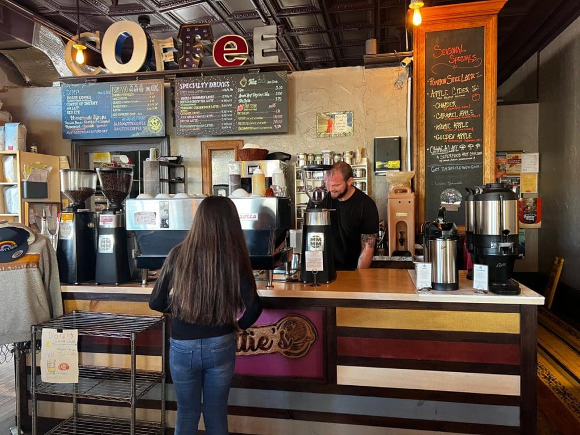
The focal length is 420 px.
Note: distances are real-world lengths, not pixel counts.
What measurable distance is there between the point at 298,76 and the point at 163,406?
3716 mm

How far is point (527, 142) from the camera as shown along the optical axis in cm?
592

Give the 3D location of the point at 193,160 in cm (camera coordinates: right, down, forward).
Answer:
(-116, -69, 497)

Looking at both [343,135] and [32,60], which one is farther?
[32,60]

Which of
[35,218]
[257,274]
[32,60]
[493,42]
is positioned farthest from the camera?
[32,60]

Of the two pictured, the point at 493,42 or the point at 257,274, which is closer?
the point at 257,274

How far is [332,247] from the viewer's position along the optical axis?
2.32 m

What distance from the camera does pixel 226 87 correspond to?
4734 millimetres

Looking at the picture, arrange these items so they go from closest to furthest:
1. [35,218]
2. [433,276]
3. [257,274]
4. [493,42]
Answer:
[433,276] < [257,274] < [493,42] < [35,218]

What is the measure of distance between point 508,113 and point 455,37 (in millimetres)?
2412

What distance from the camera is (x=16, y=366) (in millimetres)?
2379

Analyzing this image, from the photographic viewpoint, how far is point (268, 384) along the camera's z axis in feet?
7.20

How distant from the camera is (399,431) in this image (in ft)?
6.79

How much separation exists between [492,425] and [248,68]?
4.08 metres

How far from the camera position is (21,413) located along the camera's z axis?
249 centimetres

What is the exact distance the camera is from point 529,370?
1950 mm

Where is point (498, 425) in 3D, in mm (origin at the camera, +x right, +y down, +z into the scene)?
(997, 997, 1988)

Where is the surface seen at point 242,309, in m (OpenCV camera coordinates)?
(-0.20, 0.38, 1.72)

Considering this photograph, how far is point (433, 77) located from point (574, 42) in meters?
1.92

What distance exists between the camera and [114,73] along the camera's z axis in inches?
190

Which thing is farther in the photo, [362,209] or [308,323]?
[362,209]

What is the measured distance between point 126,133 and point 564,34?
5.36 meters

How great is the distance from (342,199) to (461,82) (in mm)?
1944
